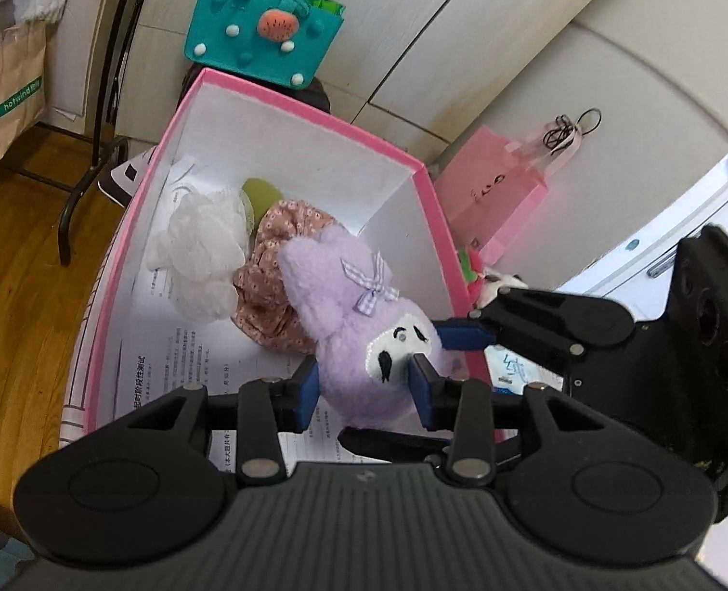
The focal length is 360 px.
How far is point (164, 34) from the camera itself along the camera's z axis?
621 millimetres

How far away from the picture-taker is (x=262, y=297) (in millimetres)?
237

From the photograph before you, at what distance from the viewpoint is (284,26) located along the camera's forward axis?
531mm

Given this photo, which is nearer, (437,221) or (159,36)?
(437,221)

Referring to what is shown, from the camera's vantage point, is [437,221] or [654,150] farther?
[654,150]

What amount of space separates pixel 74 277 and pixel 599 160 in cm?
134.2

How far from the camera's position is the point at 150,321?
0.206 metres

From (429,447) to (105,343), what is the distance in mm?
130

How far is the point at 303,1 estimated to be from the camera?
508 millimetres

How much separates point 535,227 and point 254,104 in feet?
2.511

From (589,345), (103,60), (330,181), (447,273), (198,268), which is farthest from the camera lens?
(103,60)

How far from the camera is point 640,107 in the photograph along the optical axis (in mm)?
565

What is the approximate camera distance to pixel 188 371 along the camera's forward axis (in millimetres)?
208

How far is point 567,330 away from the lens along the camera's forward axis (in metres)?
0.161

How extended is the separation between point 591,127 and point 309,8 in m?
0.711

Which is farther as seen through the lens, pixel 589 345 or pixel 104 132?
pixel 104 132

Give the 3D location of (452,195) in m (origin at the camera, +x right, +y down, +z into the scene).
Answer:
(0.251, -0.280, 0.965)

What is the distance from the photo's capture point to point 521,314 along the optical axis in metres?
0.186

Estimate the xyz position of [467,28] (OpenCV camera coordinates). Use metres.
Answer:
(0.287, -0.731, 0.758)

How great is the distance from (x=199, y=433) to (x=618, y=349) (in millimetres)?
177

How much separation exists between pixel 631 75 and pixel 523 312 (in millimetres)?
902

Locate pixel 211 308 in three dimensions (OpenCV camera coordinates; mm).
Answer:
(-99, 9, 219)

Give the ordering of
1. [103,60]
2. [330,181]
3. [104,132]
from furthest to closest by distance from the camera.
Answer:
1. [104,132]
2. [103,60]
3. [330,181]
